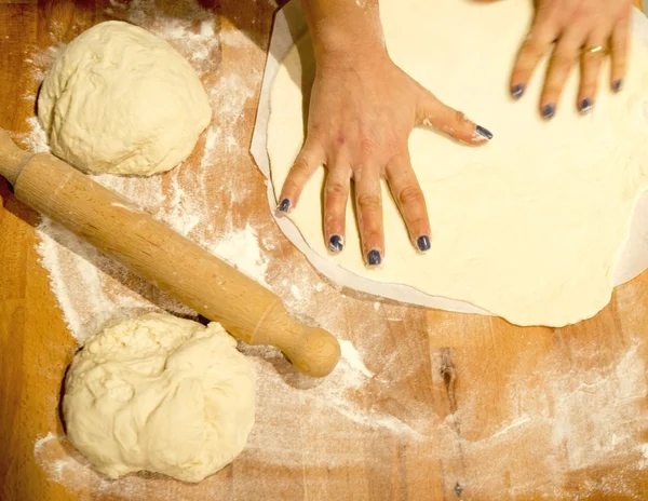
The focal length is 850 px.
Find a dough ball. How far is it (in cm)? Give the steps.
Pixel: (160, 397)
Edges: (63, 400), (253, 395)
Size in the image = √((253 − 63)² + (400 − 395)²) = 190 px
Actual size ≈ 15.5 cm
Depth = focal length × actual size ÷ size in the image = 850 × 15.5 ÷ 190 = 69.3 cm
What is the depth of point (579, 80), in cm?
83.6
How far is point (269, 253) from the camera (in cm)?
79.0
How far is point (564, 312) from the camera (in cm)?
78.1
